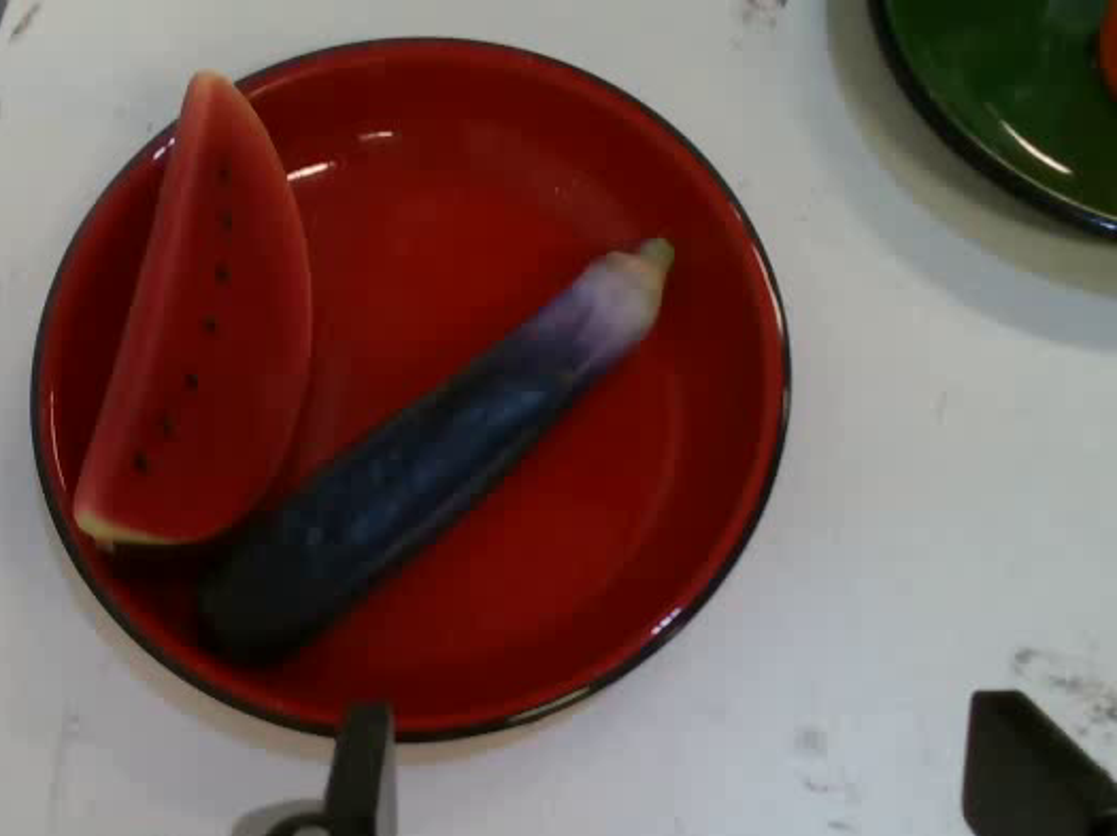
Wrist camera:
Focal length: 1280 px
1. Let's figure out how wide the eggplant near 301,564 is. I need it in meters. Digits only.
0.035
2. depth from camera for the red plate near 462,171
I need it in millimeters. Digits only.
463
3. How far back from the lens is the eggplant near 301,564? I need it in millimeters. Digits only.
390
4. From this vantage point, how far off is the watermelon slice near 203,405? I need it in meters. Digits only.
0.388
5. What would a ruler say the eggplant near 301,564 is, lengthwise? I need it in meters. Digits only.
0.190
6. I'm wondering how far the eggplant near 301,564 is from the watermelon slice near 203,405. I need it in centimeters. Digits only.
5.6
